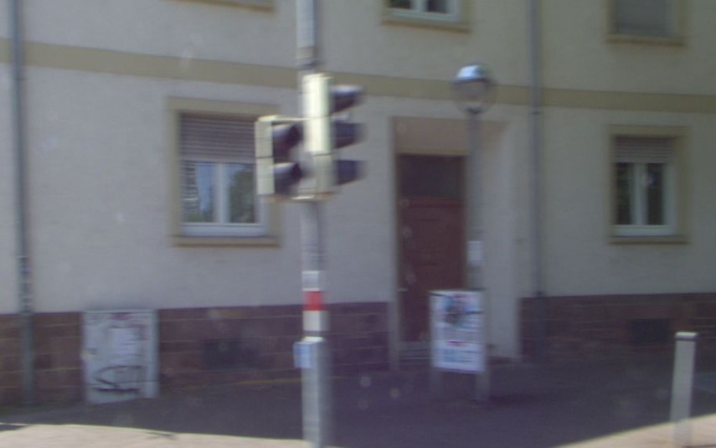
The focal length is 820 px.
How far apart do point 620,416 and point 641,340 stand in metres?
4.93

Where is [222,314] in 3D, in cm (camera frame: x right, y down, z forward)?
(-175, 113, 1053)

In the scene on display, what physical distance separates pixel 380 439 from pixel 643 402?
3.20 metres

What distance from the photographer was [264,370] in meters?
10.7

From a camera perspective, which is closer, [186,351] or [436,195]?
[186,351]

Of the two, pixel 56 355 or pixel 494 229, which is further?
pixel 494 229

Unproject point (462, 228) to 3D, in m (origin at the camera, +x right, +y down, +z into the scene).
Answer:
(1.64, 0.07, 12.99)

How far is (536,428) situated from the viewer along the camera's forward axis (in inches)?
319

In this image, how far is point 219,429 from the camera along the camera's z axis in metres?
8.19

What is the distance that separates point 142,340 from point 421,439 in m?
3.80

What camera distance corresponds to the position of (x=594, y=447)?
7.34 meters

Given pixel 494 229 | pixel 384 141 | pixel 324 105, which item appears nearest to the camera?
pixel 324 105

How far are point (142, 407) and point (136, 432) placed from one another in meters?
1.11

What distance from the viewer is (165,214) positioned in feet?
33.9

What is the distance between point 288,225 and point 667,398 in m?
5.15

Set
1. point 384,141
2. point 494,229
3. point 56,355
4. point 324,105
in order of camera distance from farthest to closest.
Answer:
point 494,229 → point 384,141 → point 56,355 → point 324,105

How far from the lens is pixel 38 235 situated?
377 inches

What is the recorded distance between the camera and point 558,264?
41.5 ft

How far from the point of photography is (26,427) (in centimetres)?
825

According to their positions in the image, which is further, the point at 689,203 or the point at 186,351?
the point at 689,203

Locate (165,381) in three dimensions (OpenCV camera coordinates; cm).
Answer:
(-241, 189, 1011)

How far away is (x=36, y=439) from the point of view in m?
7.78

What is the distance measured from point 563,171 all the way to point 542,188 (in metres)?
0.54
